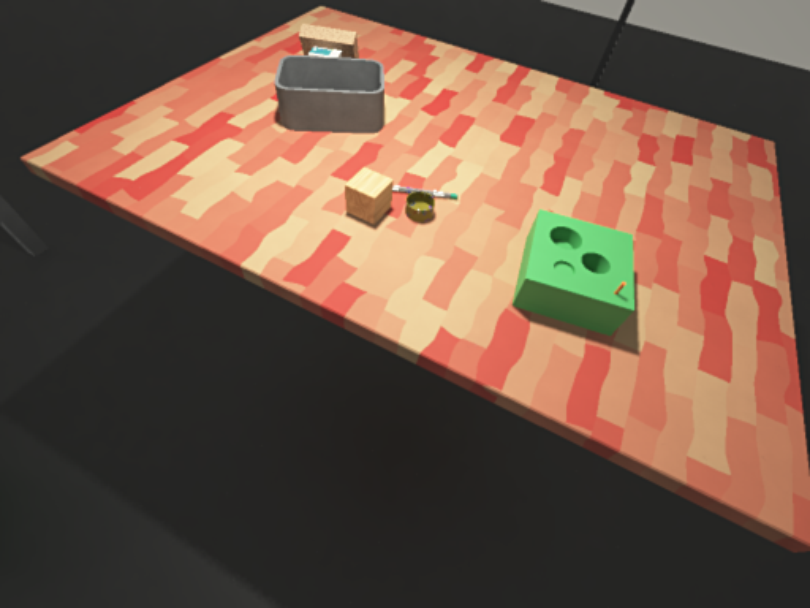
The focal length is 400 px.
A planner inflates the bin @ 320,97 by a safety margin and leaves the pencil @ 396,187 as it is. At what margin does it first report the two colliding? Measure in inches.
6.2 inches
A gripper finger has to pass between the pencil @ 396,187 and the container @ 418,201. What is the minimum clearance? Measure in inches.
0.7 inches
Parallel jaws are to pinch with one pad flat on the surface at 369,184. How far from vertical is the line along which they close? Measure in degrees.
1 degree
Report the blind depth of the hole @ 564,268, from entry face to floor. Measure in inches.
0.2 inches
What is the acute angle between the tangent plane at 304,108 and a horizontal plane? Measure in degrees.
90 degrees
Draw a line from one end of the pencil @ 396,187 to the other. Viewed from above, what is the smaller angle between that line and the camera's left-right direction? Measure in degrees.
6 degrees
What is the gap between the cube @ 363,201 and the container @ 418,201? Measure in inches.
0.9 inches
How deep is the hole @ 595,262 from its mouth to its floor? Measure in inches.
1.1 inches
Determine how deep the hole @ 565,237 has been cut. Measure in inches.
0.9 inches
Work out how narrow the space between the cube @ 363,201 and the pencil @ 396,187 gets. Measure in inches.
1.1 inches
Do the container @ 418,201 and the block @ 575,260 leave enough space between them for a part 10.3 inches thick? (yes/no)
No
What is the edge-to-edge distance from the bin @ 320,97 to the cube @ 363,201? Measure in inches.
6.6 inches
